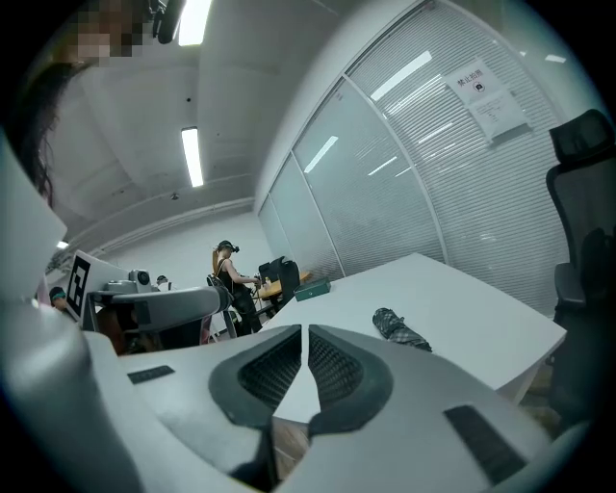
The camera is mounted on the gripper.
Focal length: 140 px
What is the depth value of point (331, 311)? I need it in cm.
The depth is 64 cm.
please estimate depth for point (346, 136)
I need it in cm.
103 cm.
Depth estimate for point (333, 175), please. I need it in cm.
Roughly 129 cm.
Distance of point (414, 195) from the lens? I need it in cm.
82 cm, roughly.
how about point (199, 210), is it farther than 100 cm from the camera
yep
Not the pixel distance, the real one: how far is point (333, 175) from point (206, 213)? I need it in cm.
That's roughly 232 cm.
